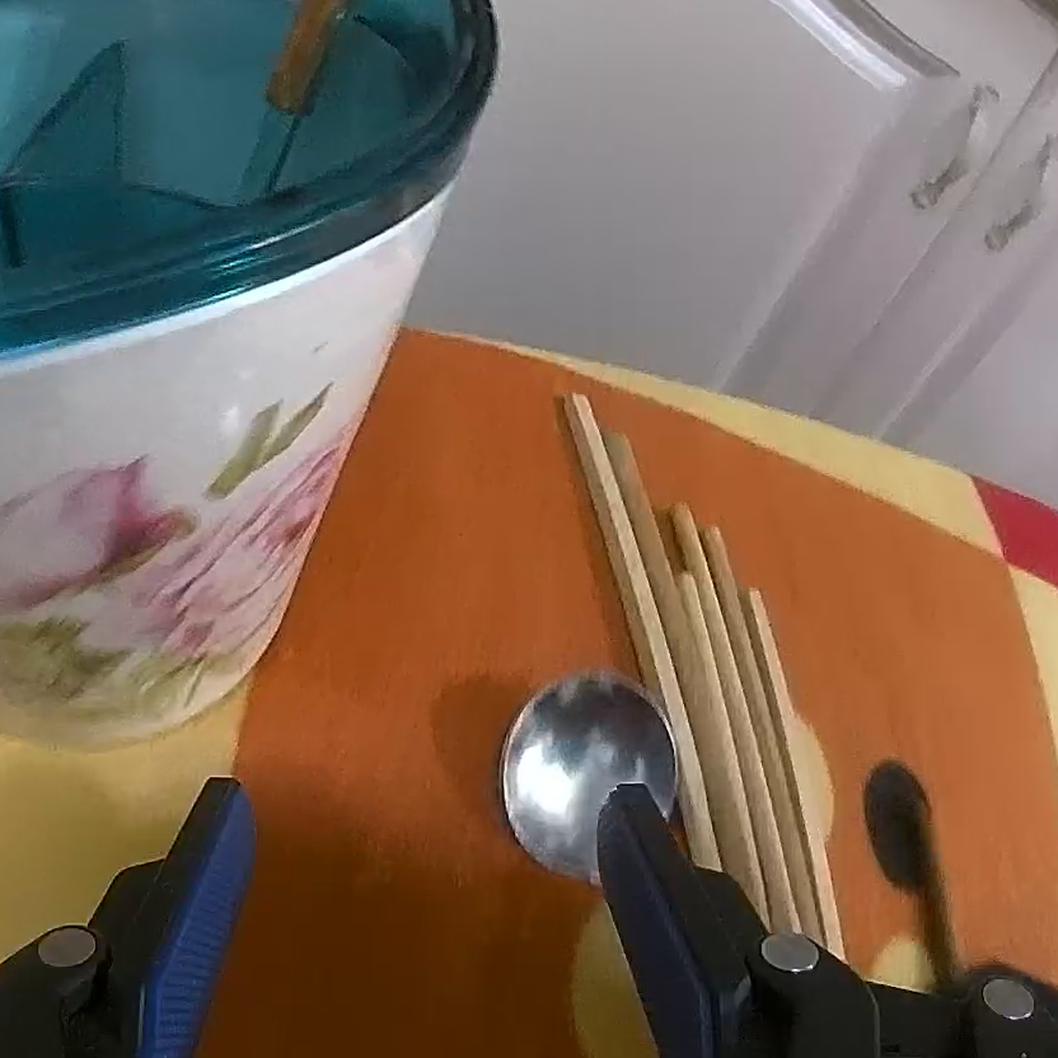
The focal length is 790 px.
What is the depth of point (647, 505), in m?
0.21
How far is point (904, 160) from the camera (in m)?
0.37
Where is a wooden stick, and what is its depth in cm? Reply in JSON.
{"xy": [649, 641], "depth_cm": 18.3}
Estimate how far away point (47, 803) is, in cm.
14.0
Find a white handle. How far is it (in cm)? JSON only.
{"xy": [981, 102], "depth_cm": 31.7}
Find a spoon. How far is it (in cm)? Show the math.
Location: (593, 734)
Opposite edges: (515, 836), (654, 702)
Apparent size = sqrt((654 - 515)^2 + (836 - 702)^2) = 193 px
Actual size: about 4.0 cm
Distance = focal length * actual size / apparent size = 790 * 4.0 / 193 = 16.4 cm
